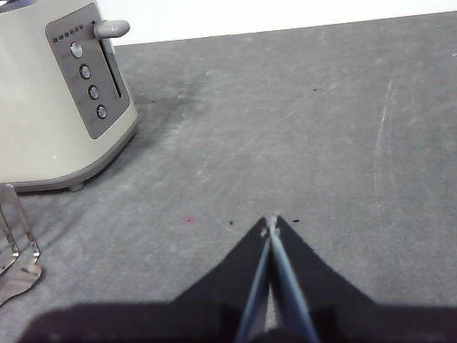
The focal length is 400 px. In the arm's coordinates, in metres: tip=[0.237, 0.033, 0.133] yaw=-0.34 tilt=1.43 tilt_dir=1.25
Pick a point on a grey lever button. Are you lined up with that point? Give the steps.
Grey lever button: at (106, 28)
Spot straight below the gripper: below the picture
Offset right in the picture: about -0.154 m
Offset up in the picture: about 0.288 m
Picture right, in the arm's axes = (cos(yaw), sin(yaw)) = (cos(-0.34), sin(-0.34)) = (0.943, -0.333)
Picture up, in the arm's axes = (-sin(yaw), cos(yaw)) = (0.333, 0.943)
Move = offset right * picture right + offset up * picture up = -0.154 * (0.943, -0.333) + 0.288 * (0.333, 0.943) = (-0.049, 0.323) m
Goal = tip + move = (0.237, 0.033) + (-0.049, 0.323) = (0.188, 0.356) m
Length of the move = sqrt((-0.049)^2 + 0.323^2) = 0.327 m
Lined up (within 0.02 m)? 0.327 >= 0.02, so no
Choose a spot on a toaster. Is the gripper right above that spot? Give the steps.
Toaster: at (62, 114)
Spot straight below the gripper: below the picture
Offset right in the picture: about -0.188 m
Offset up in the picture: about 0.226 m
Picture right, in the arm's axes = (cos(yaw), sin(yaw)) = (cos(-0.34), sin(-0.34)) = (0.943, -0.333)
Picture up, in the arm's axes = (-sin(yaw), cos(yaw)) = (0.333, 0.943)
Move = offset right * picture right + offset up * picture up = -0.188 * (0.943, -0.333) + 0.226 * (0.333, 0.943) = (-0.102, 0.276) m
Goal = tip + move = (0.237, 0.033) + (-0.102, 0.276) = (0.135, 0.309) m
Length of the move = sqrt((-0.102)^2 + 0.276^2) = 0.294 m
Lined up (within 0.02 m)? 0.294 >= 0.02, so no
